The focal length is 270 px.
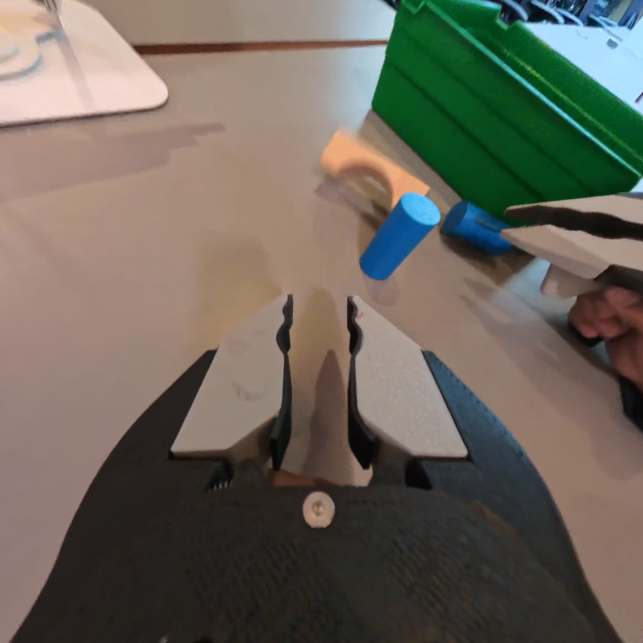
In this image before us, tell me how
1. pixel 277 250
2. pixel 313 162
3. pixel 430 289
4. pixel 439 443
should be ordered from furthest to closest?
pixel 313 162, pixel 430 289, pixel 277 250, pixel 439 443

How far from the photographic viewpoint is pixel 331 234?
22.8cm

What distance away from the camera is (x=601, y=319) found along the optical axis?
0.222m

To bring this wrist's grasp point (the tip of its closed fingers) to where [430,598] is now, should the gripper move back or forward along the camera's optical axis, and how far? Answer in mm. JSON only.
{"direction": "back", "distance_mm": 112}

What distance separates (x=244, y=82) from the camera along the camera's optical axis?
0.291m

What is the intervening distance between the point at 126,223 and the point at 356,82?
0.370 meters

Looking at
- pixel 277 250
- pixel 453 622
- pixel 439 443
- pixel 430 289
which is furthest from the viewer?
pixel 430 289

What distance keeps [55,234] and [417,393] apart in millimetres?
215

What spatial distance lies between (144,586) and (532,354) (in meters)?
0.287

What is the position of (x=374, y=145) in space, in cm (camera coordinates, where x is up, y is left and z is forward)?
(20.3, -6.2, 31.2)

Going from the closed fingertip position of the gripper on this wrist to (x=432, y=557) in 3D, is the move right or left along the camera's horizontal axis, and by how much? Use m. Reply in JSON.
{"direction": "right", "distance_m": 0.019}

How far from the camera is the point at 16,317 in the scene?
5.36 inches

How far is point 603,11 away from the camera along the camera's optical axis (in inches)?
129.18

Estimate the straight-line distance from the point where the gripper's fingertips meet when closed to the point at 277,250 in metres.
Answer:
0.072

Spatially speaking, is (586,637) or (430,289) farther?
(430,289)

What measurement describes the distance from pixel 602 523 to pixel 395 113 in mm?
427

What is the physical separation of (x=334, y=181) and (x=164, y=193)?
0.149 meters

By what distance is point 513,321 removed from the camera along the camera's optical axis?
0.246m

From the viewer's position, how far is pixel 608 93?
1.052 ft

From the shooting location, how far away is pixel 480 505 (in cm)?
5.4

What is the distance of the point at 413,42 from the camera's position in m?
0.275

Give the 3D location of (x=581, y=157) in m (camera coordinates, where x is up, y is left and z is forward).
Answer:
(0.135, -0.214, 0.221)

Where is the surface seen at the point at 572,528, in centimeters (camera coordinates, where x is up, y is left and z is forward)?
(-13.4, -16.2, 17.4)

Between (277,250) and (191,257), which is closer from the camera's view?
(191,257)

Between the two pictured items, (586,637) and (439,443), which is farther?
(439,443)

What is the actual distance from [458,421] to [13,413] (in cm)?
18.0

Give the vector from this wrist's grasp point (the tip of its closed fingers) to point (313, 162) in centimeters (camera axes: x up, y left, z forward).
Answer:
(14.1, 0.7, 11.2)
